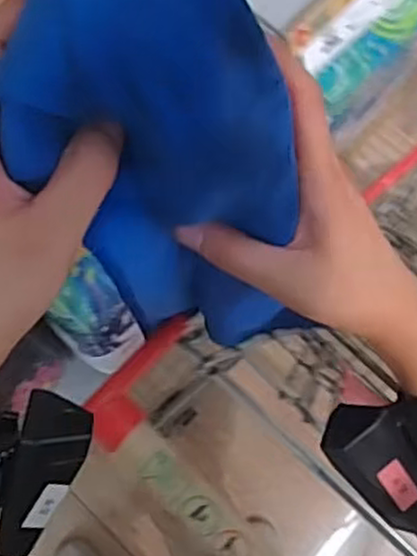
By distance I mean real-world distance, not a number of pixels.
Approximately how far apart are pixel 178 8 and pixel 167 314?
0.904ft

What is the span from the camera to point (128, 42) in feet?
0.726

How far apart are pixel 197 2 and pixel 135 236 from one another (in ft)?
0.353

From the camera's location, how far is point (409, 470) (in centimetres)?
34.6

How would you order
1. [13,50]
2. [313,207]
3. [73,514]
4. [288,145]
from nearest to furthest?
[13,50] → [288,145] → [313,207] → [73,514]

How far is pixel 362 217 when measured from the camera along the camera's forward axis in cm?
32.9

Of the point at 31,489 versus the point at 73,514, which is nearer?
the point at 31,489

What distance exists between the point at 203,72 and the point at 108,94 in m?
0.033

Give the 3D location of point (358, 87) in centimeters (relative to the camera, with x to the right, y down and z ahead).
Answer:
(23.2, -29.5, 108.5)

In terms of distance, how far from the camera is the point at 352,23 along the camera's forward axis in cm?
104.2

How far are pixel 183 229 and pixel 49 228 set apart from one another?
0.273 ft

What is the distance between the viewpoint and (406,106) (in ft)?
4.816

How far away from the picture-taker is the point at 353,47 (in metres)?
1.070

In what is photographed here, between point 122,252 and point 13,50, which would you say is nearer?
point 13,50

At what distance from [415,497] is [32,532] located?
6.88 inches

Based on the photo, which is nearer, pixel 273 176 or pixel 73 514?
pixel 273 176

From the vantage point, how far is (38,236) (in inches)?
9.78

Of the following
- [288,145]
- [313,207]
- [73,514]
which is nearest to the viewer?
[288,145]

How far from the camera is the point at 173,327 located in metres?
0.478

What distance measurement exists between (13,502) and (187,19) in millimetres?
206

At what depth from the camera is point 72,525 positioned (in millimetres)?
1327

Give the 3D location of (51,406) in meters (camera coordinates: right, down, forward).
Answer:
(-0.067, 0.054, 0.313)

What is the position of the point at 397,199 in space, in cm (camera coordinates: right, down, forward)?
(27.7, -11.5, 103.8)
